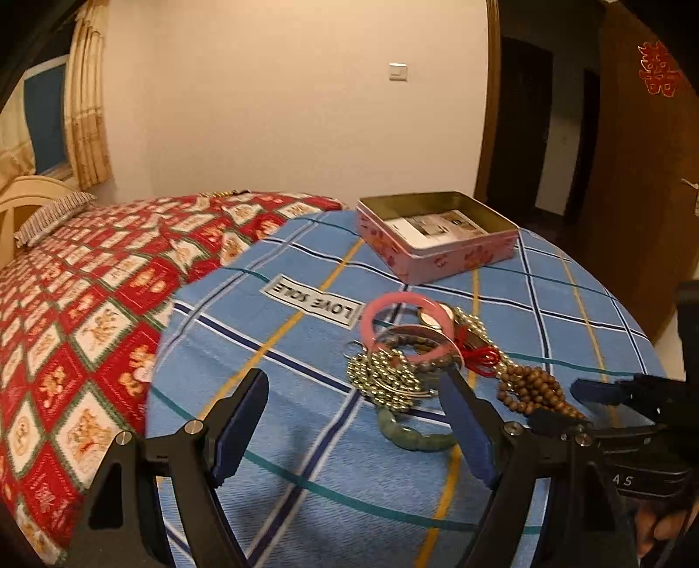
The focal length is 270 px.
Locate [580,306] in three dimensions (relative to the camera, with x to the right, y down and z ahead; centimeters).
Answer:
(29.4, 0.7, 25.4)

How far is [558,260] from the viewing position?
33.5 centimetres

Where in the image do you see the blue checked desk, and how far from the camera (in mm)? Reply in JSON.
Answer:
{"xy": [284, 437], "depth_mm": 145}

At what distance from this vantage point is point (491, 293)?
0.280 m

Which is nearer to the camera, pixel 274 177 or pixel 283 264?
pixel 283 264

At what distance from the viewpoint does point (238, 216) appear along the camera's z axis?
0.440m

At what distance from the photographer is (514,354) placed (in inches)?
8.23

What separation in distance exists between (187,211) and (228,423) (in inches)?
24.12

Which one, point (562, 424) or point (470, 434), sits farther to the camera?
point (562, 424)

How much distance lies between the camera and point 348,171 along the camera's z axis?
1.334 meters

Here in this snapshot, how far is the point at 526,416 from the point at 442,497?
9.4 cm

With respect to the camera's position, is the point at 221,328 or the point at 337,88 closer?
the point at 221,328

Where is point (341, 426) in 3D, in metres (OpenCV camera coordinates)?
(-0.007, 0.079, 0.158)

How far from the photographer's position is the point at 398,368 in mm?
174

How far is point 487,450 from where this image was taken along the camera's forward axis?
63 mm

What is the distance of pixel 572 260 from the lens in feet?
1.113

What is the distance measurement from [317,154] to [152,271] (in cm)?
126.0

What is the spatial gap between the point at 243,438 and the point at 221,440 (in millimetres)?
15
